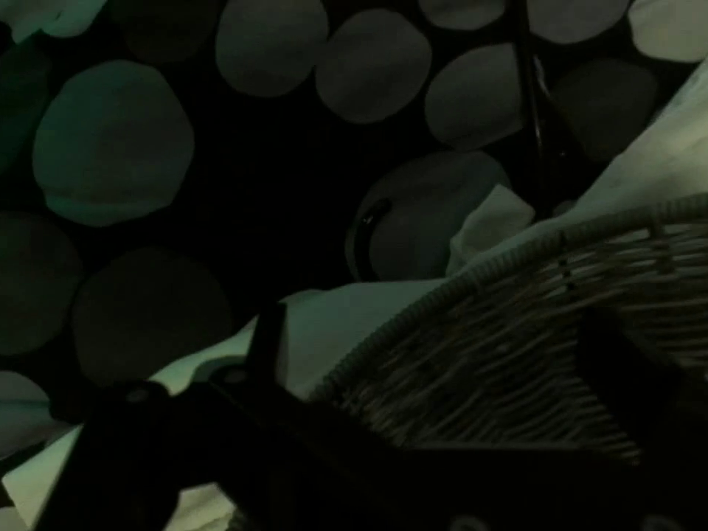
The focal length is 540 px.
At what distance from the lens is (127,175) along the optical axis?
0.871ft

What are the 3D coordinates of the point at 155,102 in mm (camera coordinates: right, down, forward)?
(-98, -80, 262)

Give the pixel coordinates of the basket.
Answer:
[503,354]

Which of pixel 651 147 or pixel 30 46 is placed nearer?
pixel 651 147

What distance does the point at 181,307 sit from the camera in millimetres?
271

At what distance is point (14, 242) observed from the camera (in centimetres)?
27.9

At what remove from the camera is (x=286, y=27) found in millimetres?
254

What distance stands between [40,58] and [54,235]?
0.309 feet

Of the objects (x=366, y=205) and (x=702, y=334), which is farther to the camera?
(x=366, y=205)

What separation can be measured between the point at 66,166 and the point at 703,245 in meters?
0.279

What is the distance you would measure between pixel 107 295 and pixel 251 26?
15.0 centimetres

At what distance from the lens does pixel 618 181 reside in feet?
0.784

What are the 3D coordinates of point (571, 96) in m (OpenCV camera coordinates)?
(0.099, -0.077, 0.253)

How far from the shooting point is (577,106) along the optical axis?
25.3cm

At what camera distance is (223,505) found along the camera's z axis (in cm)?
24.0

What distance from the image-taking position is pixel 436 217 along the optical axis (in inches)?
10.18

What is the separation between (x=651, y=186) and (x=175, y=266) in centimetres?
21.9
